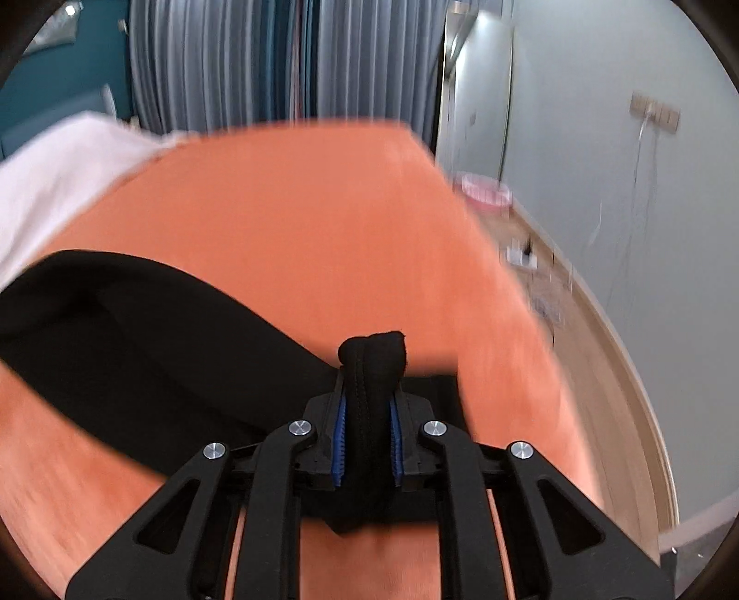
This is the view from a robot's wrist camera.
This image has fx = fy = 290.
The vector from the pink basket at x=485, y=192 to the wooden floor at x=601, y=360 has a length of 125.9 centimeters.
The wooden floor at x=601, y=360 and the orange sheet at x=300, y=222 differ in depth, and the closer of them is the orange sheet.
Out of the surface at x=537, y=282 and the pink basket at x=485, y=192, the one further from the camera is the pink basket at x=485, y=192.
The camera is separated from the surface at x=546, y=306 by 98.4 centimeters.
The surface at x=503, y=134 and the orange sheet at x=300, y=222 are 187.2 centimeters apart.
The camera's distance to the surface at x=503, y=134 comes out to 153.9 centimeters.
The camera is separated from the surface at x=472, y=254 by 31.3 centimeters.
